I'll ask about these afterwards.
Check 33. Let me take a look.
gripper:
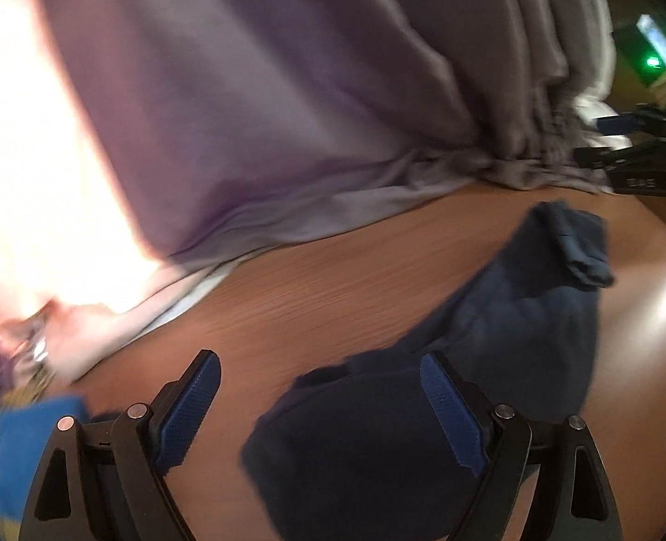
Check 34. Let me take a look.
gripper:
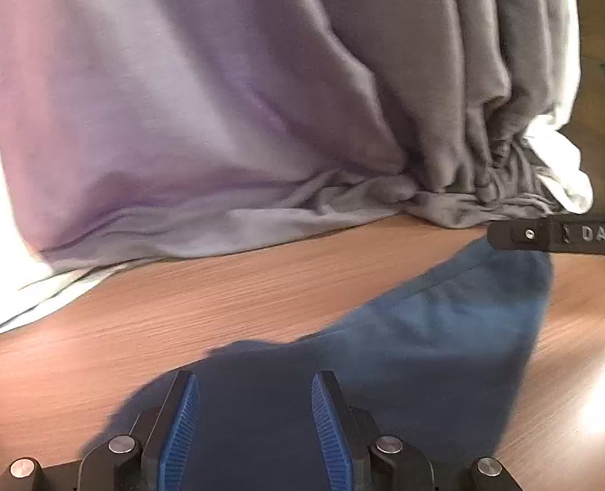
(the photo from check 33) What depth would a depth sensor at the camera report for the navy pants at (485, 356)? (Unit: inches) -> Looks like 7.9 inches.
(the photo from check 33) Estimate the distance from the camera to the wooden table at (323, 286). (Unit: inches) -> 13.0 inches or so.
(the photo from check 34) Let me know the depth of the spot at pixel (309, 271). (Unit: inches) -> The depth is 14.4 inches.
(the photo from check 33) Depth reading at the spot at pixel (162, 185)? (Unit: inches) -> I'd estimate 10.9 inches.
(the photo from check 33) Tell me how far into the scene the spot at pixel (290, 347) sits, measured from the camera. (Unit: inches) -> It's roughly 11.2 inches from the lens.
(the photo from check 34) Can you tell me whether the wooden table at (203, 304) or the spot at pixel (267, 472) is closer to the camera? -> Closer: the spot at pixel (267, 472)
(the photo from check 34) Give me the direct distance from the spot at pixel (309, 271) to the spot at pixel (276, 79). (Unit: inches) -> Approximately 8.9 inches.
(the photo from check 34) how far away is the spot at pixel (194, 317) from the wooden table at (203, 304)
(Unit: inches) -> roughly 0.8 inches
